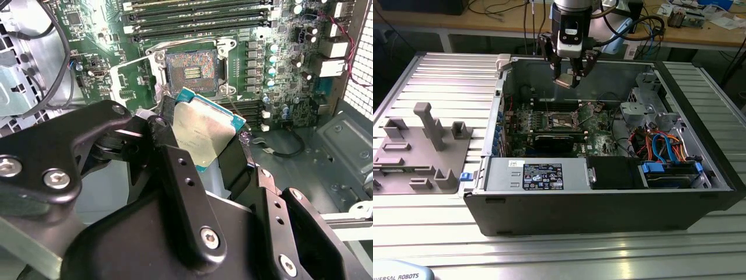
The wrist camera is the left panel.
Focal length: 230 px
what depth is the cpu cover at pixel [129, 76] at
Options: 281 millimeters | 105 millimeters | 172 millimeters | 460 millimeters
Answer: 281 millimeters
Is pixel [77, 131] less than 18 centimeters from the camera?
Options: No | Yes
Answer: Yes
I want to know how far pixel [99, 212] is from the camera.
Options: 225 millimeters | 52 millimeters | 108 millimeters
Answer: 225 millimeters
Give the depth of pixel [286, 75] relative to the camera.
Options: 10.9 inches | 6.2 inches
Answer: 10.9 inches
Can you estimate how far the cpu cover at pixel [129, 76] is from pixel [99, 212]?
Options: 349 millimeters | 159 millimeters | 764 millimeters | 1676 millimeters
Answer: 159 millimeters
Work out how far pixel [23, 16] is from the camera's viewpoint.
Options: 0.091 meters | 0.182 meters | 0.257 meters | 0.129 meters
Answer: 0.257 meters
